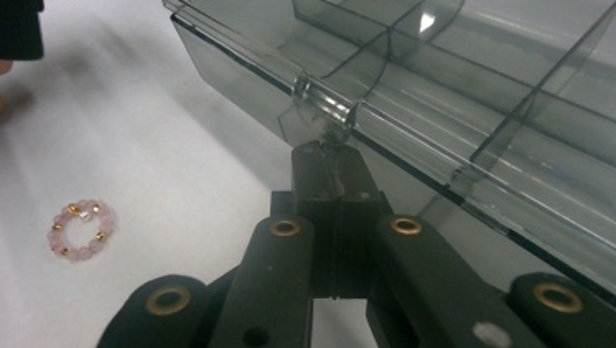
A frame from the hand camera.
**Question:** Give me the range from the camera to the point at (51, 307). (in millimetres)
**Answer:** 127 millimetres

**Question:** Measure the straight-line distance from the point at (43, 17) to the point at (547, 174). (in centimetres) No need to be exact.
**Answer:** 33 centimetres

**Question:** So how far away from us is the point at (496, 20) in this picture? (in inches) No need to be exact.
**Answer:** 7 inches

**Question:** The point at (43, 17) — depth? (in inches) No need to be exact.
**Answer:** 10 inches

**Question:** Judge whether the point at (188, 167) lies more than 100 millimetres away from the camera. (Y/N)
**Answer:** Y

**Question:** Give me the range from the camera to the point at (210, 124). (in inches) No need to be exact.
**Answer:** 7 inches

